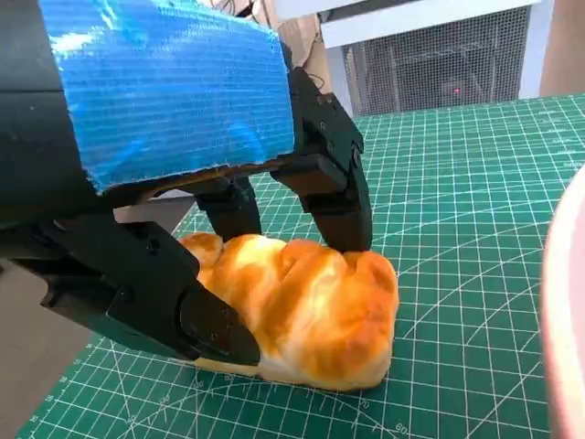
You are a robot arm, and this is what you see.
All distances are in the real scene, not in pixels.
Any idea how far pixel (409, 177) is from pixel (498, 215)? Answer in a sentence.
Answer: The distance of pixel (409, 177) from pixel (498, 215) is about 6.4 cm.
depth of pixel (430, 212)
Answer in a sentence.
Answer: The distance between the lens and pixel (430, 212) is 21.2 cm.
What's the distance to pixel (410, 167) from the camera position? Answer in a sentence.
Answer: Looking through the camera, pixel (410, 167) is about 25.2 cm away.
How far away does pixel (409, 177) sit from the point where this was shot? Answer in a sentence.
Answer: The z-distance from the camera to pixel (409, 177) is 24.4 cm.
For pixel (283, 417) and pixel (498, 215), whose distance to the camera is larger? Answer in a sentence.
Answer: Between pixel (283, 417) and pixel (498, 215), the object deeper in the scene is pixel (498, 215).
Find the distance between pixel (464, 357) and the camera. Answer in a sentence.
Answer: The photo places pixel (464, 357) at a depth of 14.2 cm.
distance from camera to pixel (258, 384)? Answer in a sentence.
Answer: The range from the camera to pixel (258, 384) is 15.5 cm.
